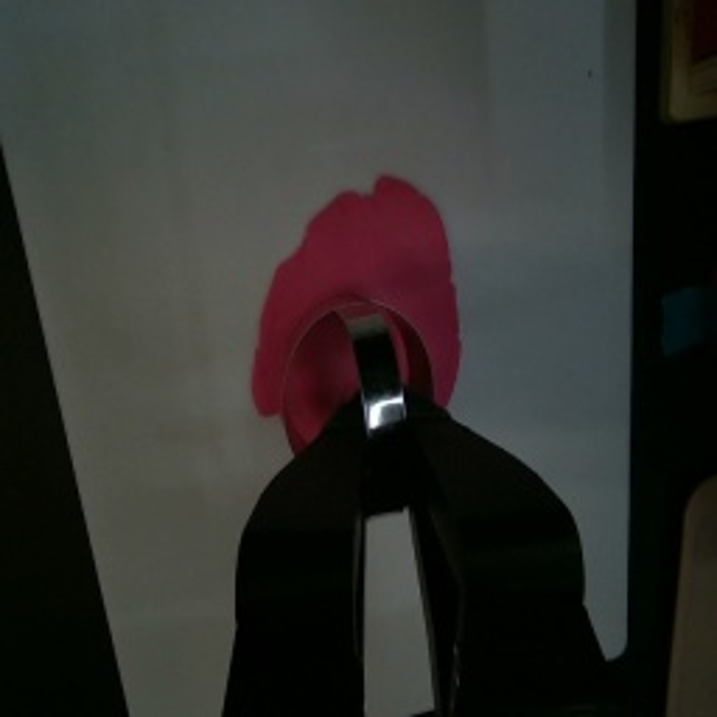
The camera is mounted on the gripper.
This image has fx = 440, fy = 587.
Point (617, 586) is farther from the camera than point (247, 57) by 7 centimetres.
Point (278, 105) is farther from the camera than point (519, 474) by 12 centimetres.
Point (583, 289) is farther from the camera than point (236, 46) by 4 centimetres.
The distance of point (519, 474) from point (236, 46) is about 19 centimetres.
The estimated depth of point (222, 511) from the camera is 23 centimetres.
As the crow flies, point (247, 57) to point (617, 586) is 31 centimetres.
